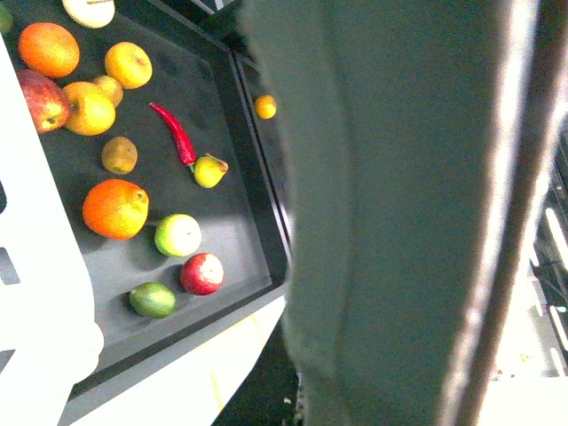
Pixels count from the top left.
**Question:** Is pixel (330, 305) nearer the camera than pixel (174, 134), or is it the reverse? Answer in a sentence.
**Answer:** Pixel (330, 305) is closest.

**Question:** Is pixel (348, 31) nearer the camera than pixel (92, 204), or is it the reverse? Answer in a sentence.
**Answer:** Pixel (348, 31) is closest.

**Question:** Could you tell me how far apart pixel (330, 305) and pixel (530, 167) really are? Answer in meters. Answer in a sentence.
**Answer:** The distance is about 0.055 m.

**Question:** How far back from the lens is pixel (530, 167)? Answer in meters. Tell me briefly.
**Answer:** Roughly 0.076 m.

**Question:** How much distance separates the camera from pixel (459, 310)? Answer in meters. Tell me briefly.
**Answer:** 0.081 m, roughly.

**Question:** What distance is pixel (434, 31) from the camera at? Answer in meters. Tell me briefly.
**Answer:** Roughly 0.069 m from the viewpoint.

